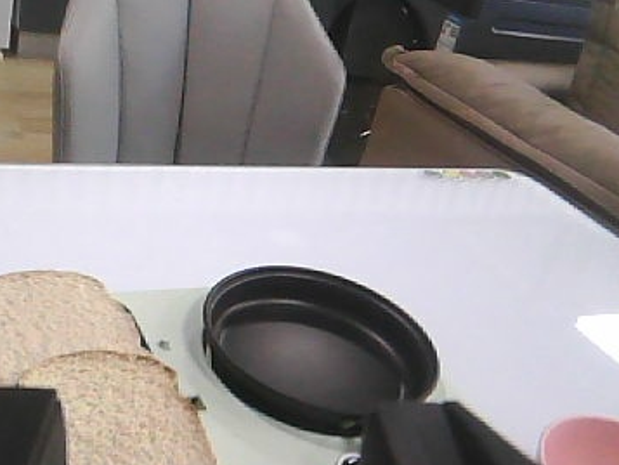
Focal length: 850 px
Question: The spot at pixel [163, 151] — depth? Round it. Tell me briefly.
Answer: Somewhere near 5 feet.

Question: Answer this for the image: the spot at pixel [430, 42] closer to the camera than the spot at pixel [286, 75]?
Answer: No

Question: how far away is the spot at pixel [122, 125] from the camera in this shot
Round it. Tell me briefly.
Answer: 4 feet from the camera.

